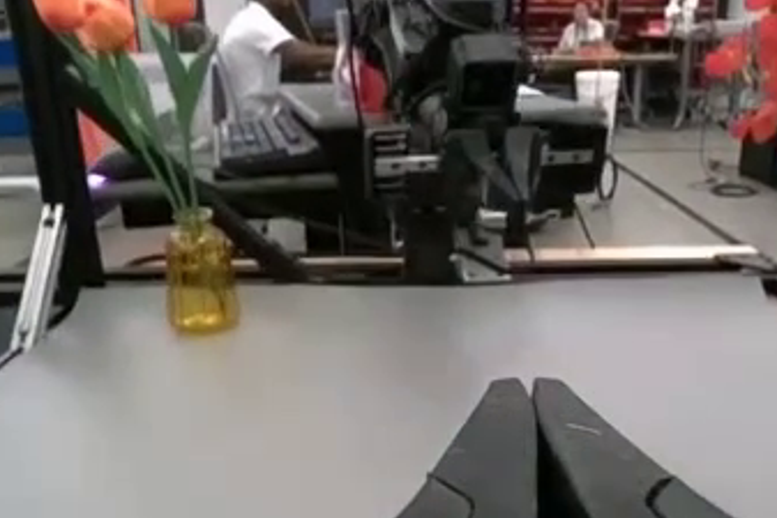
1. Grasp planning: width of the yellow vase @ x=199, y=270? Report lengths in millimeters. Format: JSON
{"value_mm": 60}
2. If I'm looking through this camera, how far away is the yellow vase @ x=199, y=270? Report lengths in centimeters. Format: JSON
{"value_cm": 70.6}
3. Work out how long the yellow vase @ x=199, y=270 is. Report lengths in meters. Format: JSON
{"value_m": 0.119}
